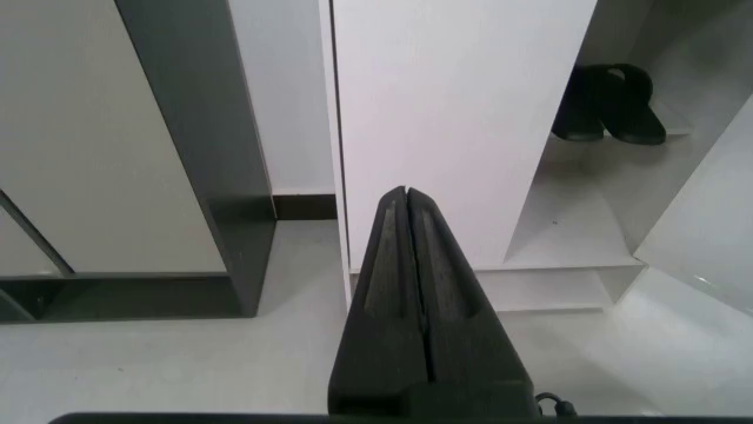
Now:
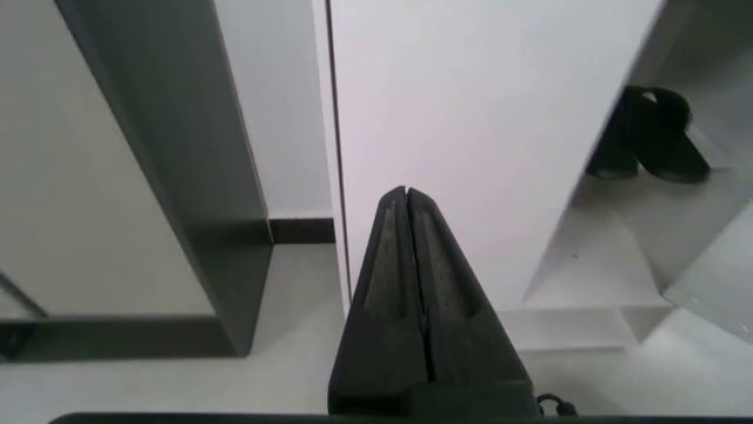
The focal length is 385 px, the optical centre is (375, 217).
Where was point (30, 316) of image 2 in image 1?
[59, 272]
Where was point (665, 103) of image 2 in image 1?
[631, 77]
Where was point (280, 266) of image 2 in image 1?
[284, 241]
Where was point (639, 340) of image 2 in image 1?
[614, 301]
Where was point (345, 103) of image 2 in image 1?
[343, 68]
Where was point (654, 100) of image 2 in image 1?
[621, 75]
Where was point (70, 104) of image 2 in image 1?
[109, 70]
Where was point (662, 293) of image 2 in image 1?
[633, 253]
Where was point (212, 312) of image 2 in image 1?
[223, 272]
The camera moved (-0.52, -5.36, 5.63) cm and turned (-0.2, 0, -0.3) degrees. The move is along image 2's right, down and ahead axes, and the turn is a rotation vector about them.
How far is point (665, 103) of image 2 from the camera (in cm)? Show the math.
In image 1: (631, 77)
Lens distortion: small
Without the rotation = (631, 77) rotated by (0.2, 0, 0.3) degrees = (632, 77)
Parallax in x = 632 - 665 = -33 px
Pixels from centre = 632 - 375 = 257 px
Depth = (focal length · move right - pixels from centre · move ahead) / parallax = (385 · (-0.52) - 257 · 5.63) / (-33) = (-200.2 - 1446.91) / (-33) = -1647.11 / (-33) = 49.9 cm
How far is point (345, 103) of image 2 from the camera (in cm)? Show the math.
In image 1: (343, 68)
Lens distortion: small
Without the rotation = (343, 68) rotated by (0.2, 0, 0.3) degrees = (344, 66)
Parallax in y = 66 - 103 = -37 px
Pixels from centre = 66 - 217 = -151 px
Depth = (focal length · move down - pixels from centre · move ahead) / parallax = (385 · (-5.36) - (-151) · 5.63) / (-37) = (-2063.6 - (-850.13)) / (-37) = -1213.47 / (-37) = 32.8 cm
